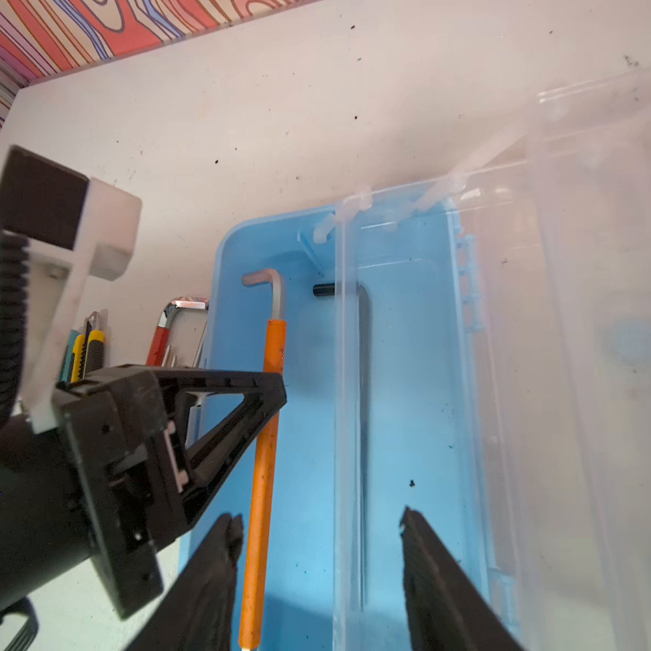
- If the black hex key seen at (363, 429) had been mistakenly moved to exactly where the red-sleeved hex key seen at (163, 338) is, which way would it need to go back in the image, right or left?
a: left
b: right
- b: right
- If you traced a finger across the picture starting from its right side, would it hit the black hex key seen at (363, 429) after the red-sleeved hex key seen at (163, 338)?
a: no
b: yes
- a: no
- If y grows downward from the top of the photo, does the red-sleeved hex key seen at (163, 338) have a smaller y than the orange-sleeved hex key seen at (263, 484)?
a: no
b: yes
- b: yes
- Starting at the camera, which would the arm touch after the longer straight move, the orange-sleeved hex key seen at (263, 484) or the red-sleeved hex key seen at (163, 338)?
a: the red-sleeved hex key
b: the orange-sleeved hex key
- a: the red-sleeved hex key
